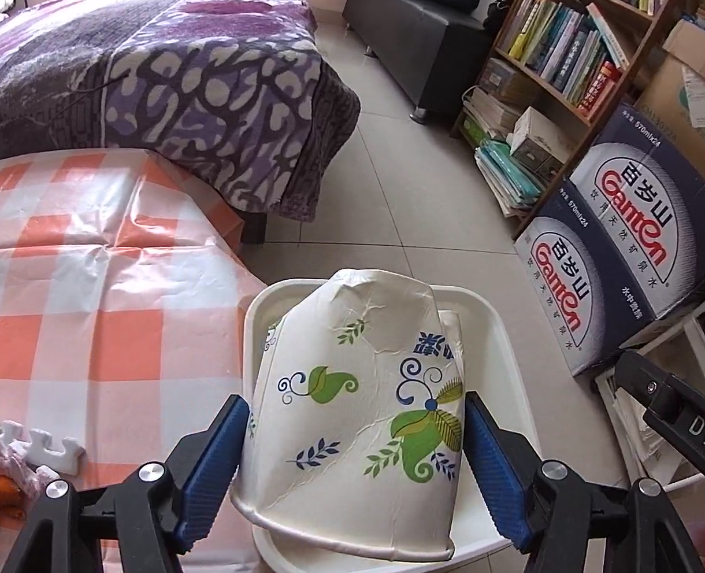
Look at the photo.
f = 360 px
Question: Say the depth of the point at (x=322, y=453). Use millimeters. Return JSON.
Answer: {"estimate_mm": 86}

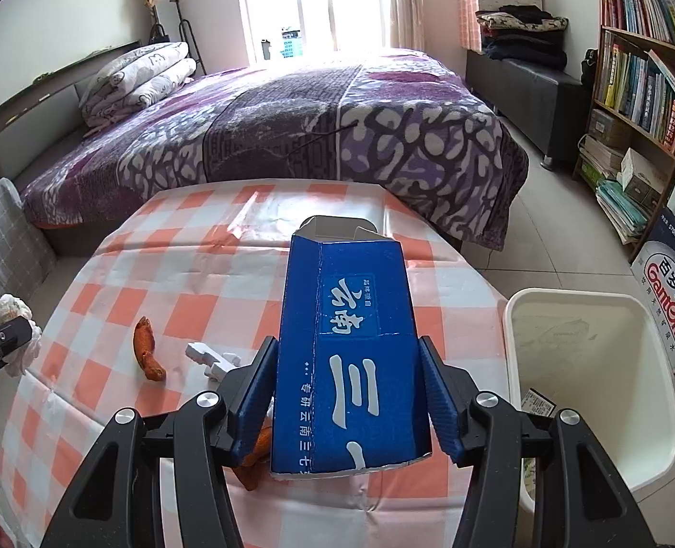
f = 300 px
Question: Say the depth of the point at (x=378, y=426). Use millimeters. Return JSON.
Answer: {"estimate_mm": 89}

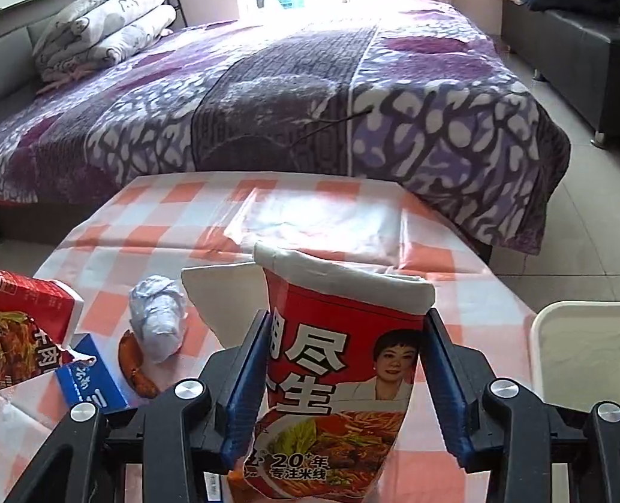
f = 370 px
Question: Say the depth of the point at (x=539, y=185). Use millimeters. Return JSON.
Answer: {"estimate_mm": 450}

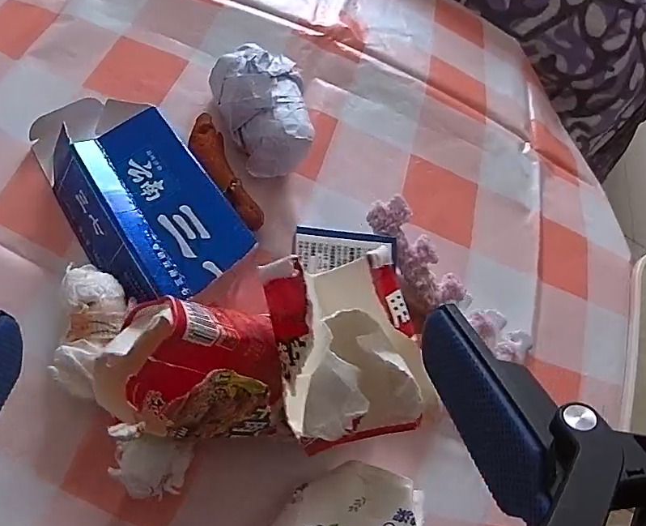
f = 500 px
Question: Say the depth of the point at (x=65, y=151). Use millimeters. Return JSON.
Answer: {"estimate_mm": 222}

